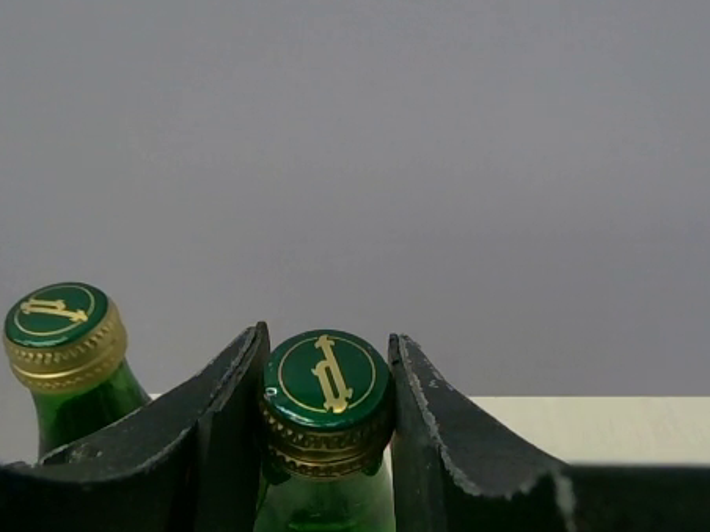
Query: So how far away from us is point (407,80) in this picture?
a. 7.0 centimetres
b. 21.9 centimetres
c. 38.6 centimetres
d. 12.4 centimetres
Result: c
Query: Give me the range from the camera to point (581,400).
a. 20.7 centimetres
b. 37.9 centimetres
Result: b
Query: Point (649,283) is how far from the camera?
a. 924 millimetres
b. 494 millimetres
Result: b
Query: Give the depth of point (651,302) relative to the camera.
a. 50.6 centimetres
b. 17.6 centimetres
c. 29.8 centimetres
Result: a
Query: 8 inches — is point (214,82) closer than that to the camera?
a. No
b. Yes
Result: a
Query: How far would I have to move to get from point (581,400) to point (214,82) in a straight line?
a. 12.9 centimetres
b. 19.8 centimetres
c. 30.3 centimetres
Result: c
